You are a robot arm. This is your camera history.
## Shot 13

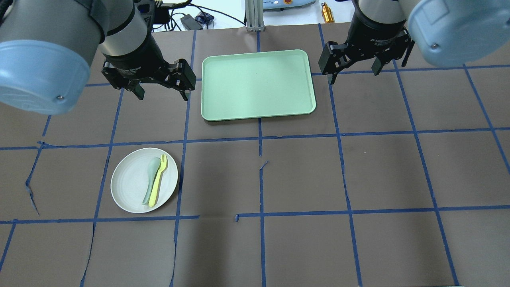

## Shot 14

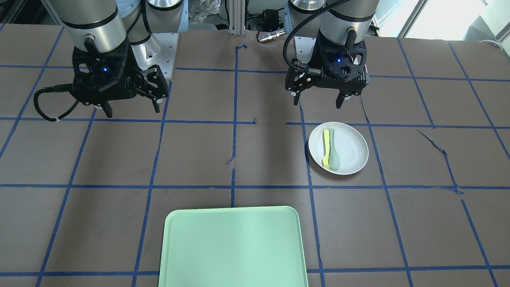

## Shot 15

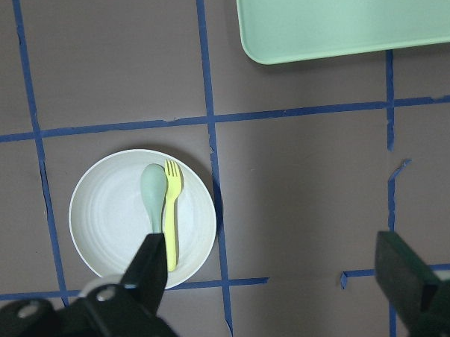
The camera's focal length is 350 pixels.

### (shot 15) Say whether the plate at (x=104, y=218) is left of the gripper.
Yes

